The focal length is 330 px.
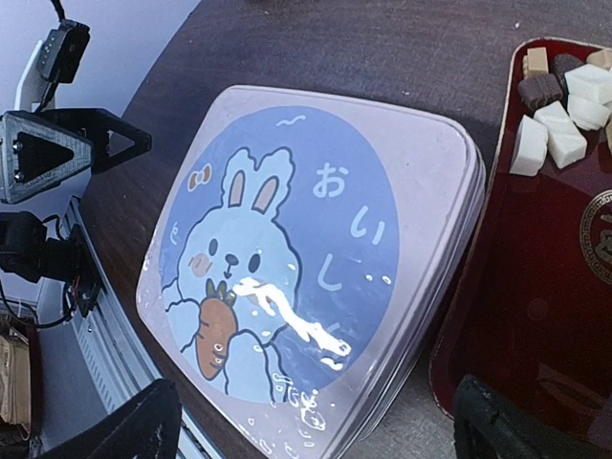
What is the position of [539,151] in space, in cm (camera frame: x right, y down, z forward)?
(12.1, -4.0, 13.8)

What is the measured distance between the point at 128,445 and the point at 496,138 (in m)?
0.230

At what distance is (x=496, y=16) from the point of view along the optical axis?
0.194 metres

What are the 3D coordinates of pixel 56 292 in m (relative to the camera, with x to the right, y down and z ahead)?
(-0.492, 0.125, 0.486)

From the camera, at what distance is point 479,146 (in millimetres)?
181

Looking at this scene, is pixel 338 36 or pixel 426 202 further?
pixel 338 36

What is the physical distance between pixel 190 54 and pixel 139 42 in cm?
17.9

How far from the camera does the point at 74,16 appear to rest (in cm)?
39.6

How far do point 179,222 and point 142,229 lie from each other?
191 mm

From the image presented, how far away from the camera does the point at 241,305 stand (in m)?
0.157

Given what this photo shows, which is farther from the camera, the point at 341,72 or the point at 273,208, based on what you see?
the point at 341,72

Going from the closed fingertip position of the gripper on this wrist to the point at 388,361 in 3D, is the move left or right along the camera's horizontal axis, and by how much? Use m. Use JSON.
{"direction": "right", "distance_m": 0.029}

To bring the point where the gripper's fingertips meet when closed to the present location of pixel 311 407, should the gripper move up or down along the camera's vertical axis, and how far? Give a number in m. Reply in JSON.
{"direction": "down", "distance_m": 0.024}

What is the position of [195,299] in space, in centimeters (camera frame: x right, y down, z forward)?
(-6.6, 4.2, 17.6)

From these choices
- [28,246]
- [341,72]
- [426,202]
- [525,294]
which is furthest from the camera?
[28,246]

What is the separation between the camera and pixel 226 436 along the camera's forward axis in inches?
8.51

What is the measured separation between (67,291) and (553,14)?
718 mm

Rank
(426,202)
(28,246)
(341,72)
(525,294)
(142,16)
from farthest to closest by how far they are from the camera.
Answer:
(142,16)
(28,246)
(341,72)
(525,294)
(426,202)

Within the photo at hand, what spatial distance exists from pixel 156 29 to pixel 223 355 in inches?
24.80

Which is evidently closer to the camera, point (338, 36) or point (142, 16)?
point (338, 36)

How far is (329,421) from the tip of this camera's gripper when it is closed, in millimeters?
41

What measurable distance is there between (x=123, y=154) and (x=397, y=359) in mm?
290

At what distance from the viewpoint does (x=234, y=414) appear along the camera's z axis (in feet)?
0.487

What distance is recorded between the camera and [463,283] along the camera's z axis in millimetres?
158

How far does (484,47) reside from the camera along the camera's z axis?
7.65 inches

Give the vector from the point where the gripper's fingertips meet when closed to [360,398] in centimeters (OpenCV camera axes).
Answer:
(1.9, 1.5, 2.8)

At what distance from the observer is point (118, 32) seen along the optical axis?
0.466 m
